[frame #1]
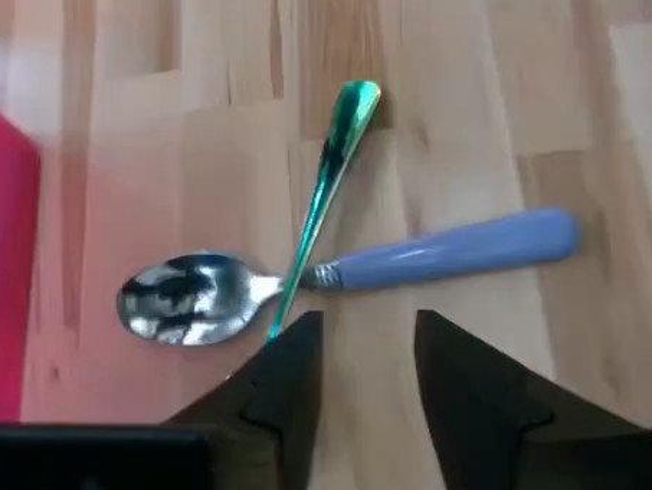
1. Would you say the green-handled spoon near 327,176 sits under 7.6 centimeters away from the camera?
No
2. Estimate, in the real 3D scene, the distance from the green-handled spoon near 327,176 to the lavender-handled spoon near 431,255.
5.0 centimeters
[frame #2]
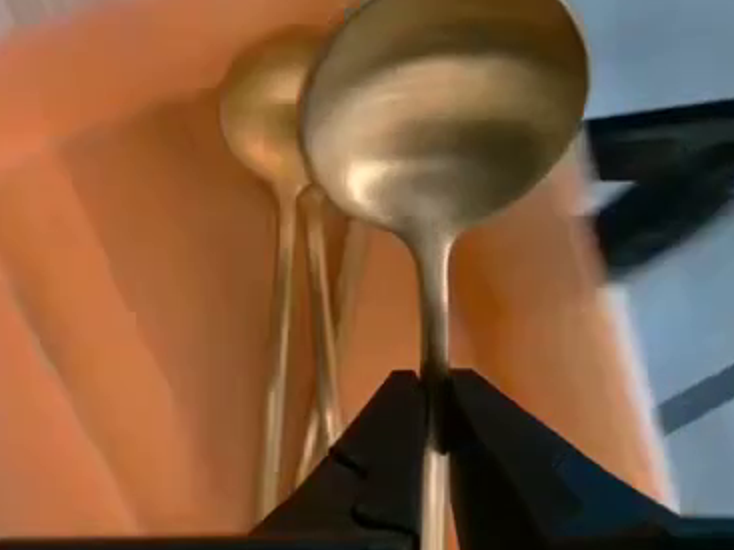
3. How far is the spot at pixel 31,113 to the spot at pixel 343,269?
9.1 centimeters
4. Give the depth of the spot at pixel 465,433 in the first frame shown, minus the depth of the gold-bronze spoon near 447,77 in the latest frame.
-3.0 centimeters
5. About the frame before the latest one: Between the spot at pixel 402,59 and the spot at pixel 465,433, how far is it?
15.8 centimeters
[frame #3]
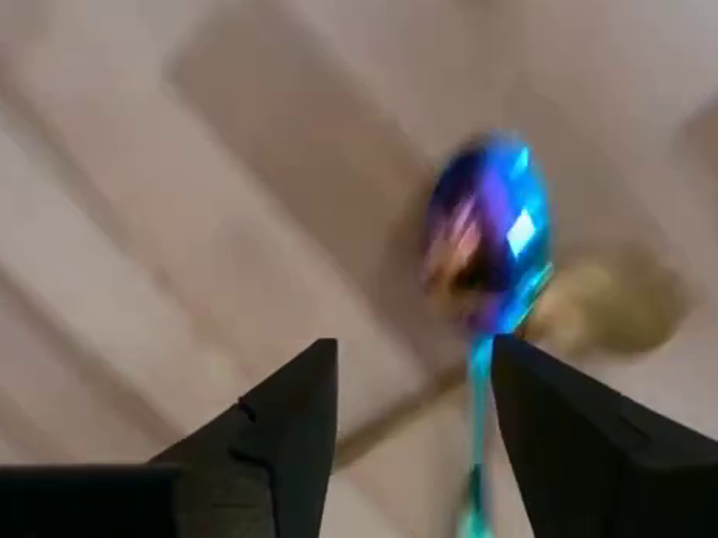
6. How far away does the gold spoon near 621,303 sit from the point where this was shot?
15.3 centimeters
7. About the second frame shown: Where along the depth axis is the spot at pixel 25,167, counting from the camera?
16.9 centimeters
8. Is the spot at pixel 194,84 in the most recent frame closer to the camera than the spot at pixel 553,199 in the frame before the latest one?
Yes
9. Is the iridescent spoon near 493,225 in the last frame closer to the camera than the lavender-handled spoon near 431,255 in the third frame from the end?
Yes
